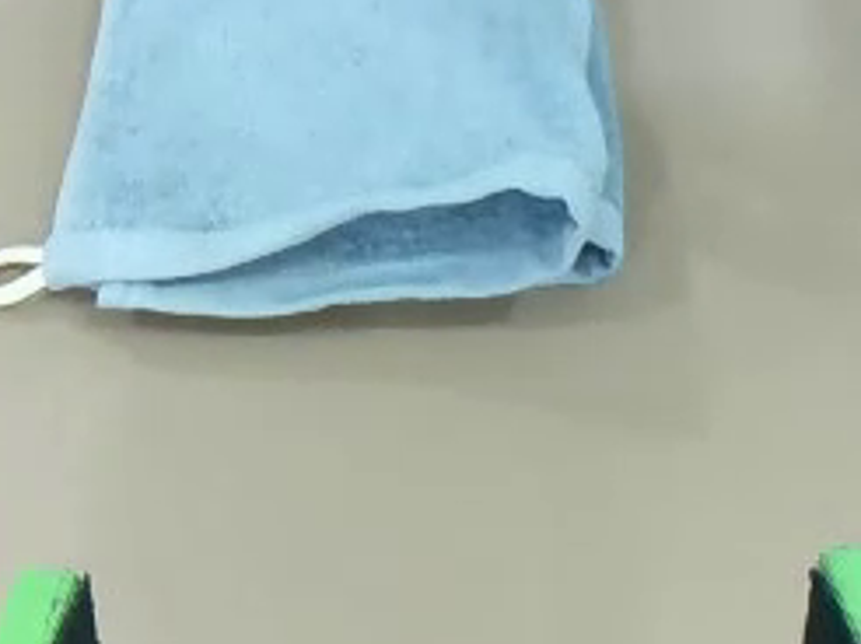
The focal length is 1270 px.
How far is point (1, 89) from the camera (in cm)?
44.7
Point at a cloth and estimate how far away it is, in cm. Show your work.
Pixel: (351, 99)
Edges: (83, 112), (612, 95)
Span in pixels = √((612 - 83)² + (112 - 95)²) = 529 px
True span ≈ 18.7 cm
Depth = focal length · true span / span in pixels = 1270 · 18.7 / 529 = 44.9 cm
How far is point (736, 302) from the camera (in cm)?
39.5
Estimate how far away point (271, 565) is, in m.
0.348
